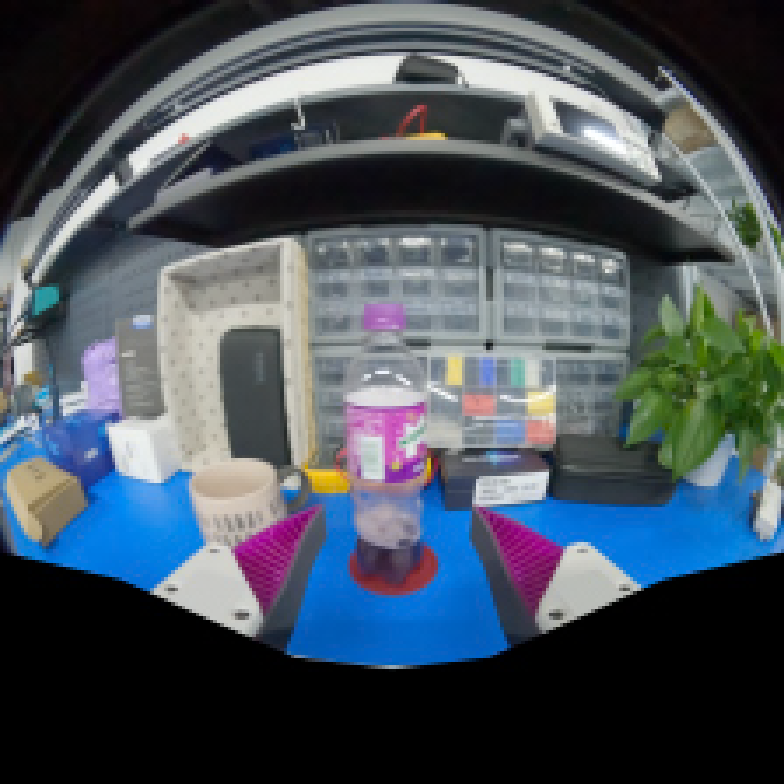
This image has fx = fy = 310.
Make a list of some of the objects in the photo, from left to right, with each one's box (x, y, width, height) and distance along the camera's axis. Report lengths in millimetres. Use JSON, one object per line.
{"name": "white box", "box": [108, 416, 74, 67], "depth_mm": 363}
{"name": "fabric storage basket", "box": [158, 238, 157, 234], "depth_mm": 430}
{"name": "beige mug", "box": [189, 458, 123, 88], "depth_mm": 227}
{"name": "black case", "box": [220, 329, 70, 140], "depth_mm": 377}
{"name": "plastic bottle", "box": [343, 304, 84, 280], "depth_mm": 195}
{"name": "red round coaster", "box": [350, 546, 88, 49], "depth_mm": 248}
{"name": "colorful parts box", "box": [427, 354, 129, 94], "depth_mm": 410}
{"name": "dark box", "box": [441, 448, 109, 63], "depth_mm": 348}
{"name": "black case", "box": [550, 434, 126, 74], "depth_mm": 320}

